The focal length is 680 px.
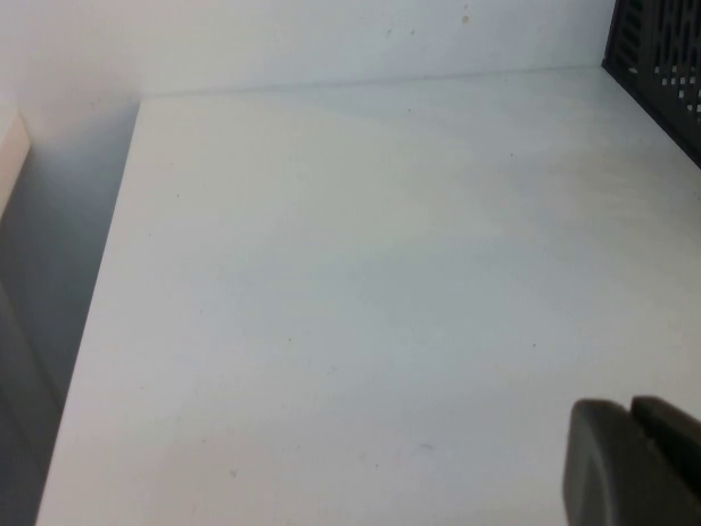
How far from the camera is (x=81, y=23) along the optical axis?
519 millimetres

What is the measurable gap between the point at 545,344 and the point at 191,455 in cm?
17.4

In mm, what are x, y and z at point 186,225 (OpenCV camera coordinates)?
(-102, -23, 425)

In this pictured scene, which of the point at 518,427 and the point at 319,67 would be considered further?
the point at 319,67

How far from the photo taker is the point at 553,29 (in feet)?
1.893

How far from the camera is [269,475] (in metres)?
0.283

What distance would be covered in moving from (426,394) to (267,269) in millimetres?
125

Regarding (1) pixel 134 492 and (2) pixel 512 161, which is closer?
(1) pixel 134 492

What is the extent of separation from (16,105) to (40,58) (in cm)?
4.5

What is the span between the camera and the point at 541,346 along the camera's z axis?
333mm

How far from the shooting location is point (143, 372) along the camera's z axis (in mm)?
330

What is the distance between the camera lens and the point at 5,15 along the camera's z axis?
0.506 metres

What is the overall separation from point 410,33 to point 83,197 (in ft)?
1.035

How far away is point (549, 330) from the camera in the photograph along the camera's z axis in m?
0.341

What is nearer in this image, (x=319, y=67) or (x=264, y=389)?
(x=264, y=389)

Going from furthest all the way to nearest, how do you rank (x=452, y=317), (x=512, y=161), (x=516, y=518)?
(x=512, y=161)
(x=452, y=317)
(x=516, y=518)

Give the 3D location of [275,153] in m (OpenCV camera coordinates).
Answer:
(-0.054, -0.079, 0.492)

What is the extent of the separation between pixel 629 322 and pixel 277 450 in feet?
0.608

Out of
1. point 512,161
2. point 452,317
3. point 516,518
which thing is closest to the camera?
point 516,518

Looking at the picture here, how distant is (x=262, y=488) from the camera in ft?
0.912

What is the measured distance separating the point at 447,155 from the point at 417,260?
12.1 centimetres

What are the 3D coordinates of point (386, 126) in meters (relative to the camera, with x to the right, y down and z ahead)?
(0.027, -0.103, 0.517)

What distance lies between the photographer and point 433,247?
1.309 feet
